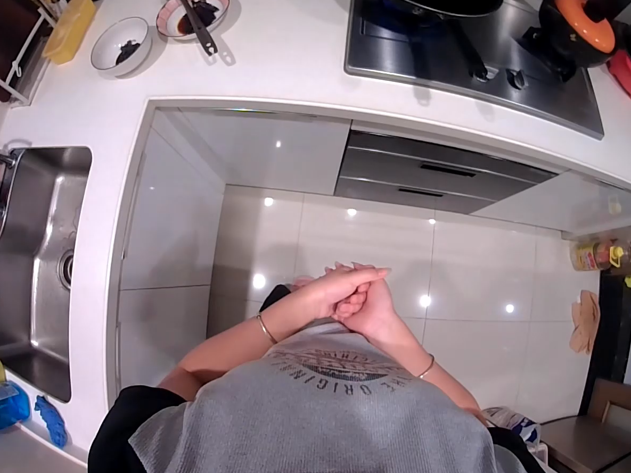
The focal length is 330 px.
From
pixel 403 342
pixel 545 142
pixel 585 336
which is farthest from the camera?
pixel 585 336

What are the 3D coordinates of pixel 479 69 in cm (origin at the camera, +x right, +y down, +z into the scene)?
(23.7, -24.5, 39.0)

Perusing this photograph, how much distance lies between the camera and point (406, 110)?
60.3 cm

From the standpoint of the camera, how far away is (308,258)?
1.41 meters

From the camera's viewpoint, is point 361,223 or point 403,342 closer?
point 403,342

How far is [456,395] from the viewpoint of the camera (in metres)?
0.38

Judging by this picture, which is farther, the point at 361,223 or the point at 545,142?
the point at 361,223

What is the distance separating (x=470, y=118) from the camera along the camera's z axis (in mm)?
599

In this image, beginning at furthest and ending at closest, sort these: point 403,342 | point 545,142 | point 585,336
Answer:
point 585,336, point 545,142, point 403,342

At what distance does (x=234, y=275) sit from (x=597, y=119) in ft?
4.70

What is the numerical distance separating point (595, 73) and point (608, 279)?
1568 millimetres

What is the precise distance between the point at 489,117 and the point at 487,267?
1024mm

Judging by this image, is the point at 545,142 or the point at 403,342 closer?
the point at 403,342

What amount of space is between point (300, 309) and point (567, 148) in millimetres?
731

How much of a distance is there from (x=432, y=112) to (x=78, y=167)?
962 millimetres

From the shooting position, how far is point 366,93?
602 millimetres

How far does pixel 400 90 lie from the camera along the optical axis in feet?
1.97

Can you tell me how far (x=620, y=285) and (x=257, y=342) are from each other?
2.39 metres

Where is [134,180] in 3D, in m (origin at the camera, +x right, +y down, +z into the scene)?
(-0.381, -0.116, 0.605)

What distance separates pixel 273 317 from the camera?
1.391 feet

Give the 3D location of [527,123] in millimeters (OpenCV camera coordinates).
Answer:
(471, -253, 588)

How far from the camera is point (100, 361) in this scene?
0.53 m

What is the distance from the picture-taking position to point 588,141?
59.5 cm
